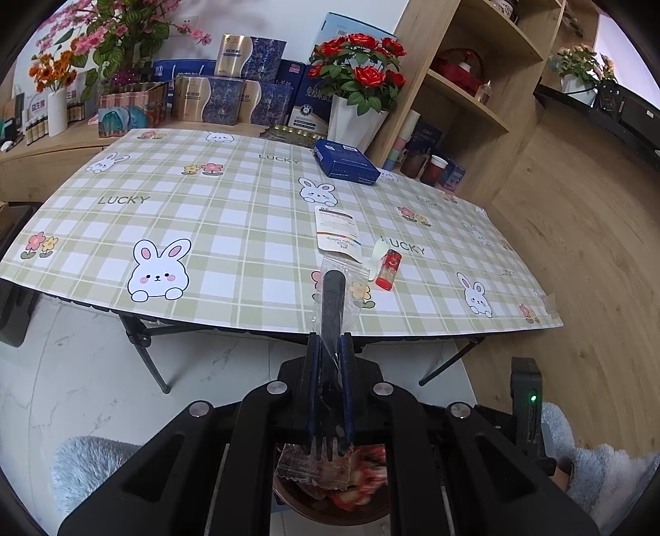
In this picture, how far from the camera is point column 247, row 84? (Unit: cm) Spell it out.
Sixty-four centimetres
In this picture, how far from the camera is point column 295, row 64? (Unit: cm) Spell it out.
Sixty-five centimetres
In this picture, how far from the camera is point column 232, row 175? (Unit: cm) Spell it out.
Forty-one centimetres
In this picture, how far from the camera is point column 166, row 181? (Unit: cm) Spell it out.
Thirty-four centimetres
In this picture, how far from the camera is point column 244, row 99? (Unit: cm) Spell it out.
Sixty-eight centimetres
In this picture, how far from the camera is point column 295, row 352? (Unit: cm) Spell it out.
Seventy-six centimetres
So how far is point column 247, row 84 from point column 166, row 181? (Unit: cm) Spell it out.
Fifty-six centimetres
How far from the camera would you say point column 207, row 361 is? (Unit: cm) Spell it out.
Sixty-four centimetres
